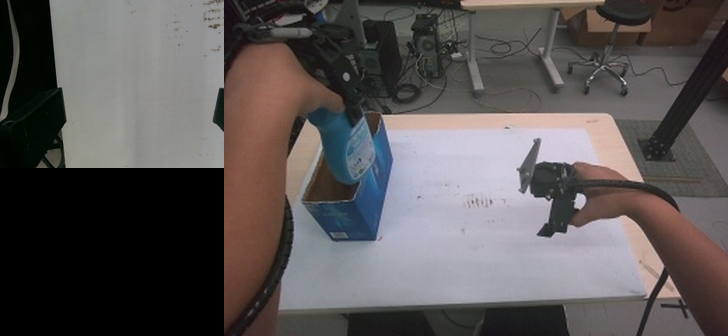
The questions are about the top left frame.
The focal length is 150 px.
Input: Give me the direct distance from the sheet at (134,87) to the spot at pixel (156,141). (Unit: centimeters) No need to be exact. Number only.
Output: 9
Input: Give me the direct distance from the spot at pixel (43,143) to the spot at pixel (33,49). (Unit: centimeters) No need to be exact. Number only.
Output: 31
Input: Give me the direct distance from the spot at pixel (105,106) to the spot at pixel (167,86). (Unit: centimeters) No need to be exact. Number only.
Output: 10
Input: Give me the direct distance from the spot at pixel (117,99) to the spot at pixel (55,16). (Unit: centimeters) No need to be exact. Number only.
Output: 15
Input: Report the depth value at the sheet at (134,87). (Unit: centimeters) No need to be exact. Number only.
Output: 23
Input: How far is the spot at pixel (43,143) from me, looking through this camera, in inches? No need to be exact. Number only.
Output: 3
